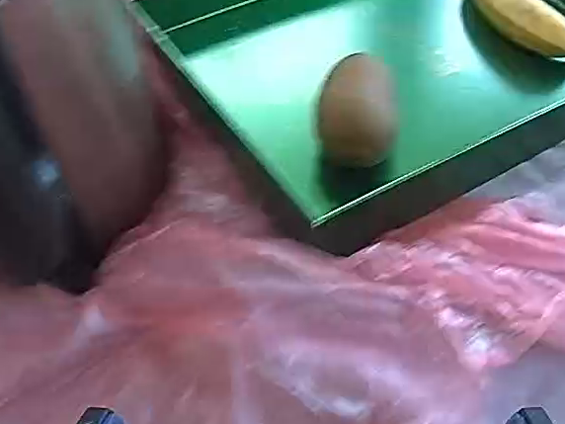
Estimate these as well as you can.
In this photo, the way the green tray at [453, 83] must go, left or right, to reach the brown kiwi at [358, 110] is left.
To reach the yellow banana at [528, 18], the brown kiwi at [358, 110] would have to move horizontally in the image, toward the right.
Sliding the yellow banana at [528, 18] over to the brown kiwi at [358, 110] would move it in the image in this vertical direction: down.
